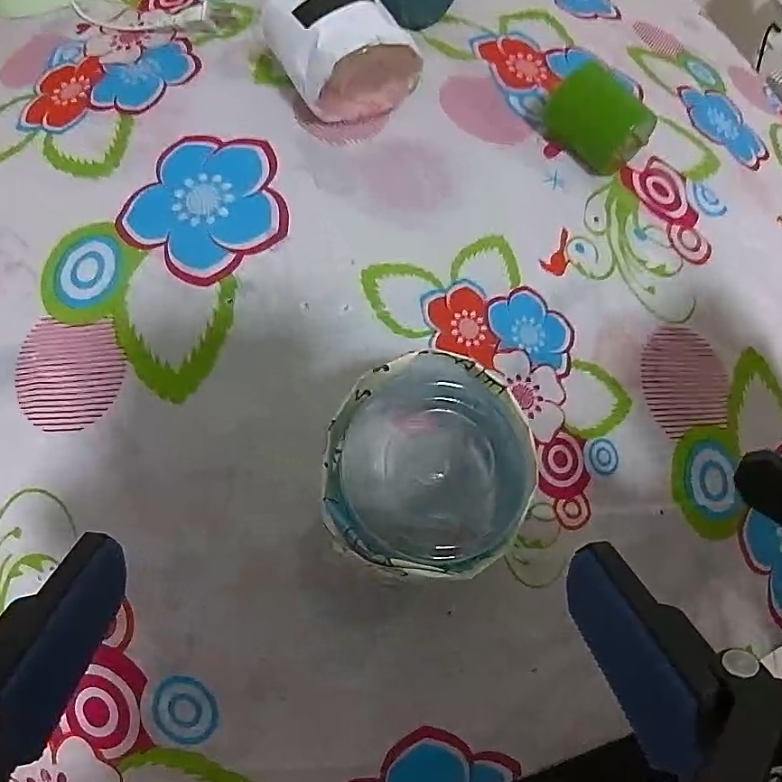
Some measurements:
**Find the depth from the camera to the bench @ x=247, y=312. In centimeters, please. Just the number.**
23.7

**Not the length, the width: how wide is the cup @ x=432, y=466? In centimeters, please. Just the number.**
6.0

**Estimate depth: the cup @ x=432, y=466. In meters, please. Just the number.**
0.149

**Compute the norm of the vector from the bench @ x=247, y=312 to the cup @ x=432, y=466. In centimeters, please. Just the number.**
12.2

